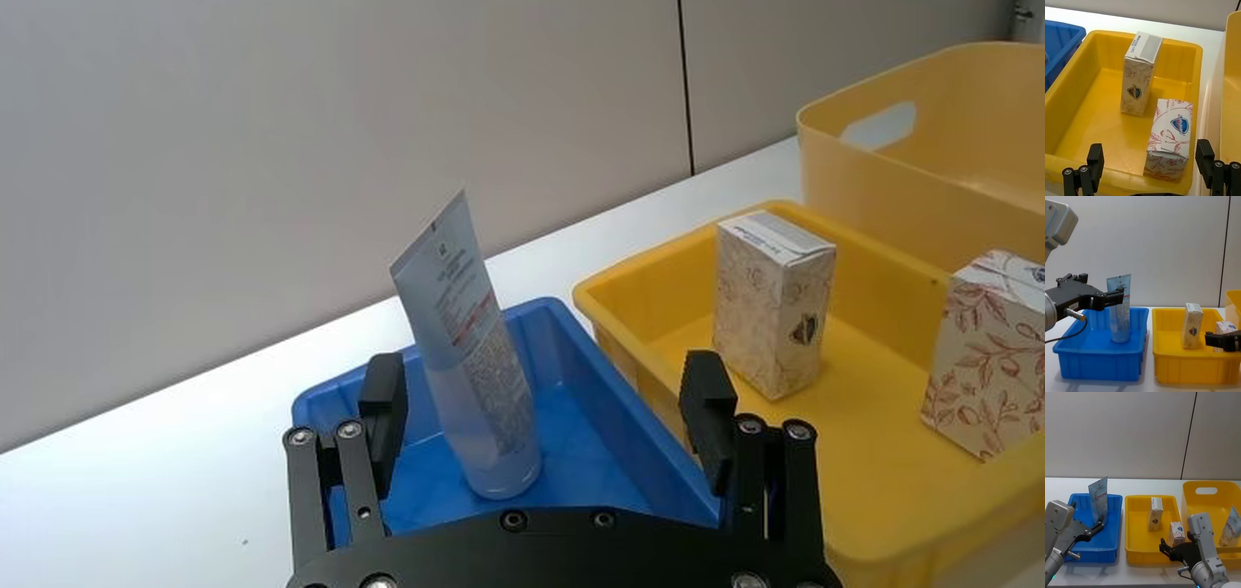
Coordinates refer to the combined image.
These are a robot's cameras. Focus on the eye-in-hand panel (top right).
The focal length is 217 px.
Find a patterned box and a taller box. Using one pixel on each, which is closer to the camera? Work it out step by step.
Patterned box: pixel (1170, 138), depth ≈ 16.9 cm
Taller box: pixel (1140, 72), depth ≈ 24.6 cm
Depths: 16.9 < 24.6
Closer: patterned box
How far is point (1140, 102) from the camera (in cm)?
28.5
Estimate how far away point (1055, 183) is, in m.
0.253
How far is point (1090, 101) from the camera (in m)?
0.329
